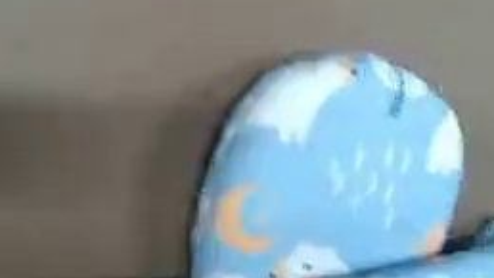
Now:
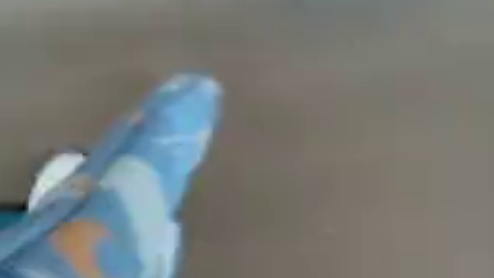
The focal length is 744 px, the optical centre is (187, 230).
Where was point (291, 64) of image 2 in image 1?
out of view
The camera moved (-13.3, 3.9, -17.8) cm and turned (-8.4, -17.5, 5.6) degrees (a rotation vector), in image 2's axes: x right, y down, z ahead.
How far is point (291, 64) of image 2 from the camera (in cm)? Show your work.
Match in image 1: out of view, so can't triangulate
Depth: about 40.3 cm
